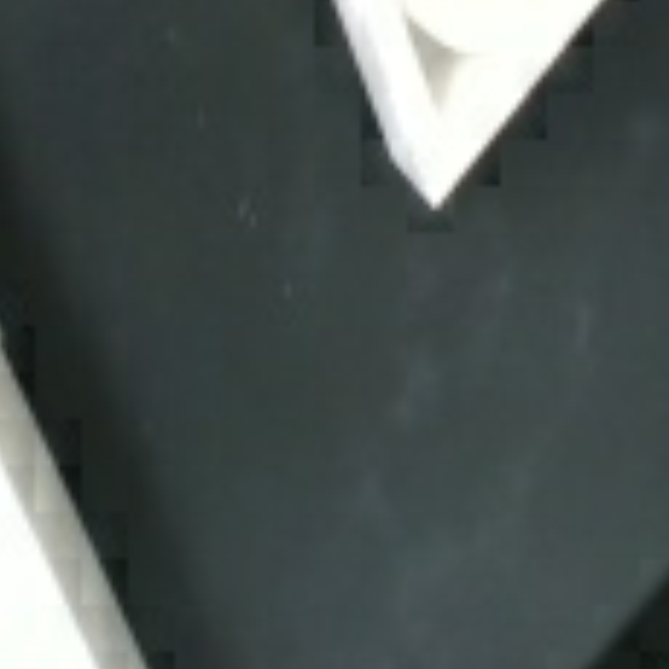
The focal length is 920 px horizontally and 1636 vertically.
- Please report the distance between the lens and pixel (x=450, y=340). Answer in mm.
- 226 mm from the camera.
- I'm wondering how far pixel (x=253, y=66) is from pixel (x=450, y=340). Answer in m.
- 0.062 m
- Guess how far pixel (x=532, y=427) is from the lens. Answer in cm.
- 23.6 cm from the camera.
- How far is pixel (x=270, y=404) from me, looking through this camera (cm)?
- It's 21.8 cm away.
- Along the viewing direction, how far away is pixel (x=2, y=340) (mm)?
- 202 mm from the camera.
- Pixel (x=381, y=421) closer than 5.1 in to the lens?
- no
